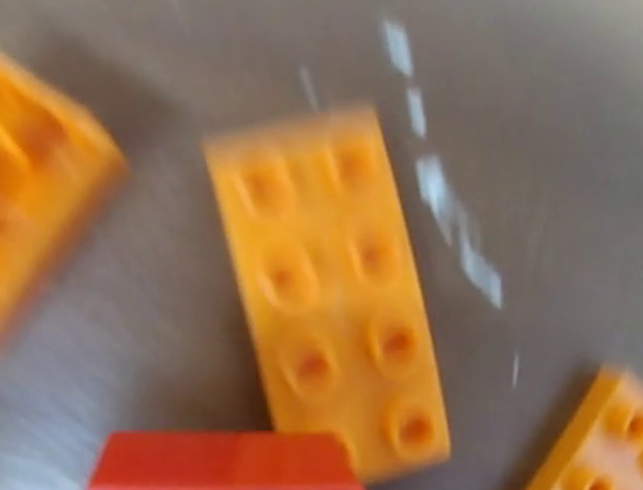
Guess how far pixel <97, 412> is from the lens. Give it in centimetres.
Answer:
approximately 11.4 cm
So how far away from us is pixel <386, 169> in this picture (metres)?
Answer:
approximately 0.115 m
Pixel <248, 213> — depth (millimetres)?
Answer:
approximately 109 mm
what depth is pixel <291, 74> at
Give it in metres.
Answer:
approximately 0.123 m
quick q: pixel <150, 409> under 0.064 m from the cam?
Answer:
no
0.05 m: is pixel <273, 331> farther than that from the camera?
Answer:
yes
